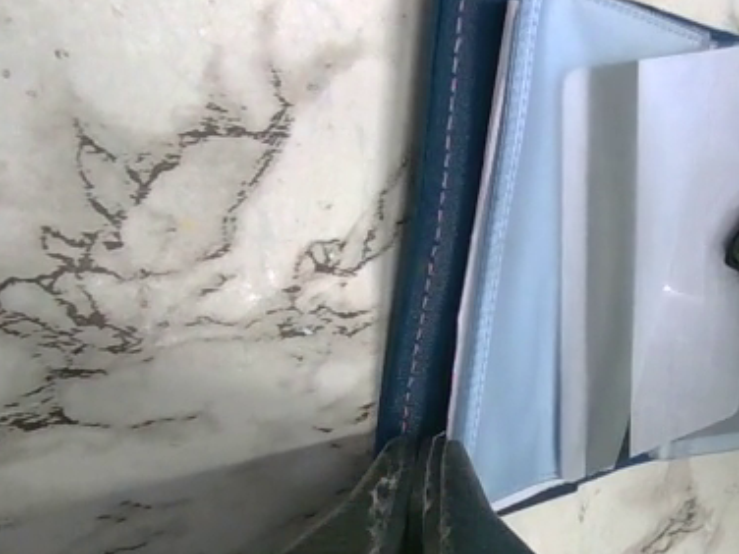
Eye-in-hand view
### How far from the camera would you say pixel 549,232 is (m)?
0.152 metres

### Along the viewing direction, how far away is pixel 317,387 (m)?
0.139 metres

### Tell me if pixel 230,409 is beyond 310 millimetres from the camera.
no

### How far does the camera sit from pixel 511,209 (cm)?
14.5 centimetres

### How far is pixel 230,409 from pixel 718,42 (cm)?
12.8 centimetres

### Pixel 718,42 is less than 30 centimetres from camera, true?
yes

